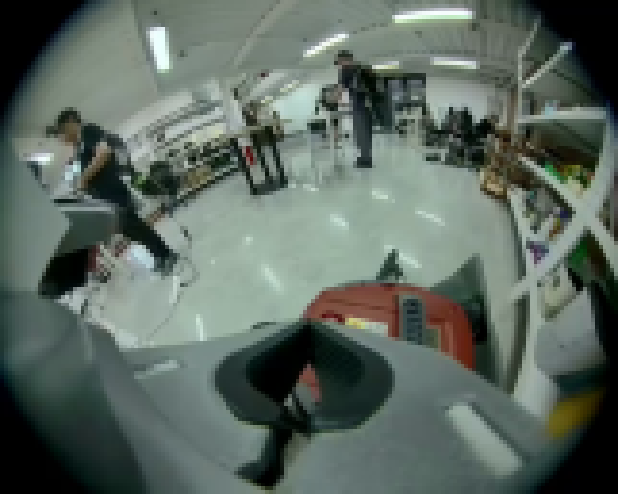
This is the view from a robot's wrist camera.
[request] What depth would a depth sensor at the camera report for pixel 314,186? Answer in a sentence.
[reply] It's 5.2 feet away.
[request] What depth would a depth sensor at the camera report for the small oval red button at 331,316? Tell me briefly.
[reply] Approximately 0.7 feet.
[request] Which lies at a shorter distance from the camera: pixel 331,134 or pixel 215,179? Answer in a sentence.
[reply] It looks like pixel 331,134 is nearer.
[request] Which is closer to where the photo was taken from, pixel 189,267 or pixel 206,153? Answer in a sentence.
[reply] Pixel 189,267 is nearer the lens.
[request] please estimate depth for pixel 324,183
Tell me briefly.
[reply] 5.2 feet, roughly.
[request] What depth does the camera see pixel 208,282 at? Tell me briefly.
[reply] Around 2.9 feet.
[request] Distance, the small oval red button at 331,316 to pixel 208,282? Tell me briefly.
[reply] Around 3.3 feet.
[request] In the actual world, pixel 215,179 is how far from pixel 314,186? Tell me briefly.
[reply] Approximately 10.6 feet.
